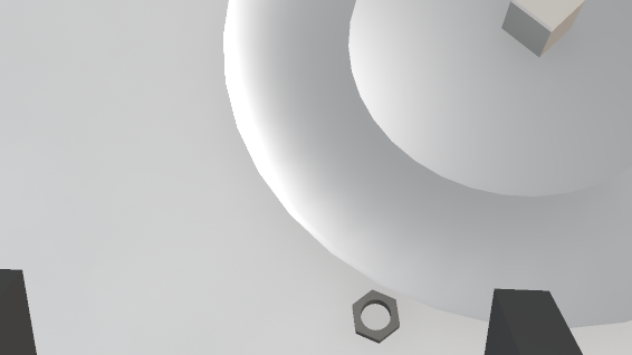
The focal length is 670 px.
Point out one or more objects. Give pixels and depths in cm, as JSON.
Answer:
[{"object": "nut", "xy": [384, 303], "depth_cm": 24.2}, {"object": "plate", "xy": [468, 138], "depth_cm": 26.7}, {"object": "cube", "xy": [542, 15], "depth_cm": 26.1}]

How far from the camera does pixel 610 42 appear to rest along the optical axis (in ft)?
0.91

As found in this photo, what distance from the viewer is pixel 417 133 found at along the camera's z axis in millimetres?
269

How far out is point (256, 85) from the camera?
271 mm

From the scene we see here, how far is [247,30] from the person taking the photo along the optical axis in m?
0.28

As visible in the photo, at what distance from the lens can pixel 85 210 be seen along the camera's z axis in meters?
0.27

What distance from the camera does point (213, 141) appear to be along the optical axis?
0.913 feet

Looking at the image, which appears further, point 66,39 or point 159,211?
point 66,39

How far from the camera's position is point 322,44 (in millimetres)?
283

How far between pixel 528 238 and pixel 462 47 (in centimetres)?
8.7

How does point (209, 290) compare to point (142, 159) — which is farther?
point (142, 159)

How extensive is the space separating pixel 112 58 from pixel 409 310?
0.553 feet

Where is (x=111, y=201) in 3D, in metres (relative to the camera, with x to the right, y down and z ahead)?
(-0.083, 0.010, 0.272)

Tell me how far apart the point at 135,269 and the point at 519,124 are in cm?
16.3

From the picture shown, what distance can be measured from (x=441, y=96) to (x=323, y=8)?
64mm

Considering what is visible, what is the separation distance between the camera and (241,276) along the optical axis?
25.7 centimetres

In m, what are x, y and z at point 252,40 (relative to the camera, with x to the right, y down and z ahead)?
(-0.026, -0.057, 0.279)

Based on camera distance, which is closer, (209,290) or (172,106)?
(209,290)
